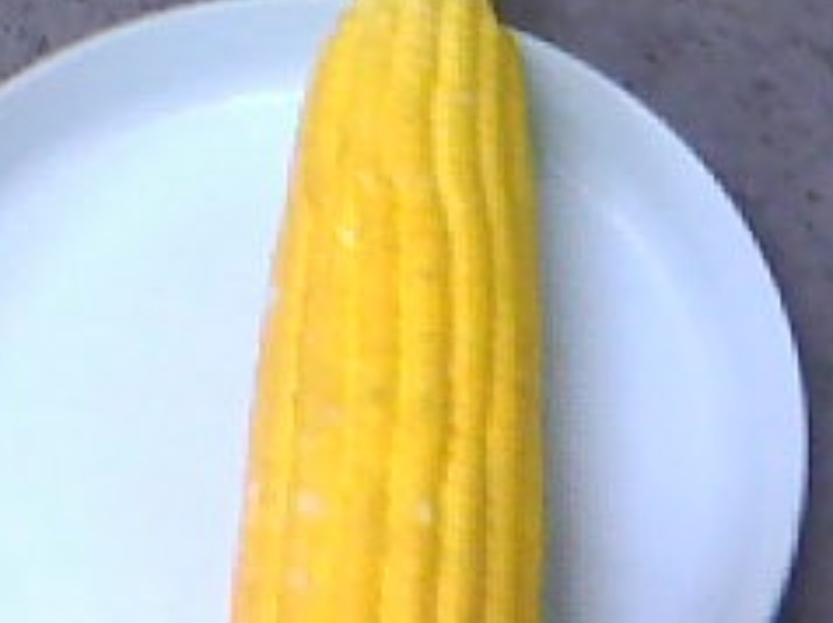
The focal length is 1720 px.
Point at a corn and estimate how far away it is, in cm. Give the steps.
Pixel: (390, 533)
Opposite edges: (260, 376), (537, 376)
Size in pixels = 537 - 260 = 277 px
True size ≈ 4.6 cm
Distance from the camera = focal length · true size / size in pixels = 1720 · 4.6 / 277 = 28.6 cm
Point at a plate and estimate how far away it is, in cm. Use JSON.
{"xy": [8, 418], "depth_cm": 33.1}
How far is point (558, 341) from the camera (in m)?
0.326
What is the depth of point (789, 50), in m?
0.348
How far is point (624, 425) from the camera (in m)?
0.318
